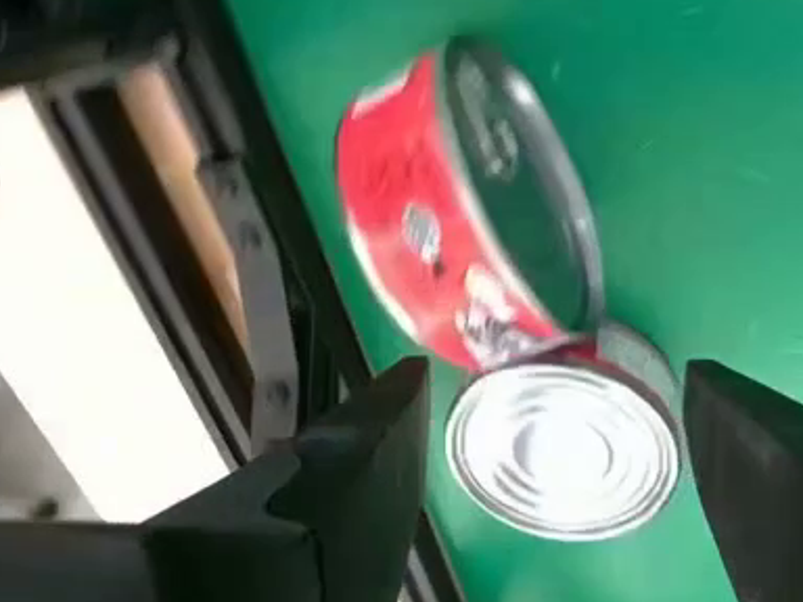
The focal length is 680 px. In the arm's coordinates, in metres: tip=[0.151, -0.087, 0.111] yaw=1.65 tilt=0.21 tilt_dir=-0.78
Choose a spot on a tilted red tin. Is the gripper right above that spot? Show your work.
Tilted red tin: at (467, 199)
Going straight down, the gripper lands at: (571, 141)
Error right in the picture ≈ -0.020 m
Error up in the picture ≈ 0.012 m (measured in the arm's xy plane; from this camera angle, the point appears below the landing spot)
Picture right, in the arm's axes = (cos(yaw), sin(yaw)) = (cos(1.65), sin(1.65)) = (-0.079, 0.997)
Picture up, in the arm's axes = (-sin(yaw), cos(yaw)) = (-0.997, -0.079)
Move = error right * picture right + error up * picture up = -0.020 * (-0.079, 0.997) + 0.012 * (-0.997, -0.079) = (-0.010, -0.021) m
Target = tip + move = (0.151, -0.087) + (-0.010, -0.021) = (0.141, -0.108) m
Distance to move = sqrt((-0.010)^2 + (-0.021)^2) = 0.023 m
Lined up (within 0.02 m)? 0.023 >= 0.02, so no
